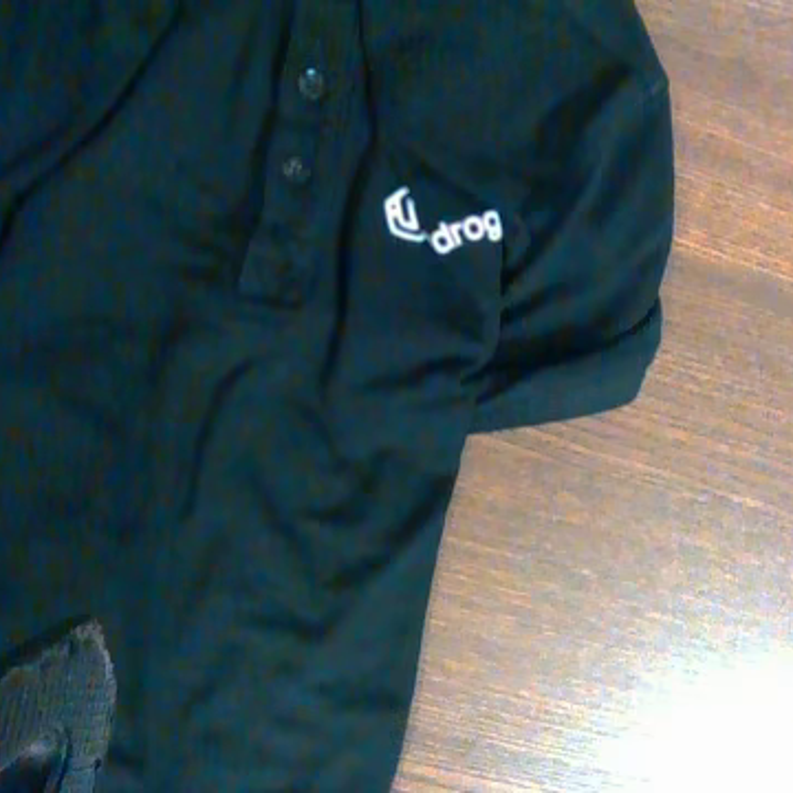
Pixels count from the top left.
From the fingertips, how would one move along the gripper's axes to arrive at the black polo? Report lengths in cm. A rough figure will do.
9 centimeters to the left, 0 centimeters up and 22 centimeters forward in the hand's frame.

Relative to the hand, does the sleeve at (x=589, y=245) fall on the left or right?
Right, that's it.

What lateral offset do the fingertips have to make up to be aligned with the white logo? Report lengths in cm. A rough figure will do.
It's 1 centimeter to the right.

